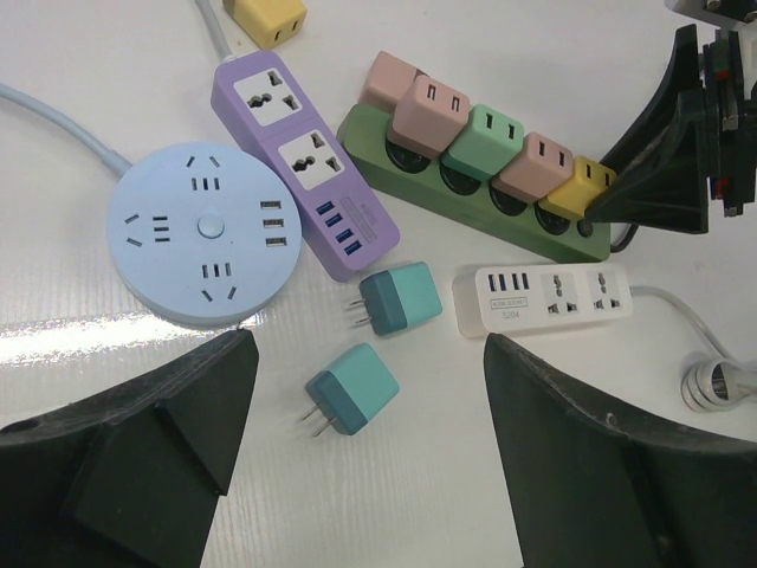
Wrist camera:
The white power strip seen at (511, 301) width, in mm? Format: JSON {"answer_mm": 51}
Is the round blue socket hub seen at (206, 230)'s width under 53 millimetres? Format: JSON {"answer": false}
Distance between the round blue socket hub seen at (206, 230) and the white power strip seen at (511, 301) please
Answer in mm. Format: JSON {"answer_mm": 216}
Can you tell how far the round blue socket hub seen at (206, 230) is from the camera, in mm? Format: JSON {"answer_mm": 268}
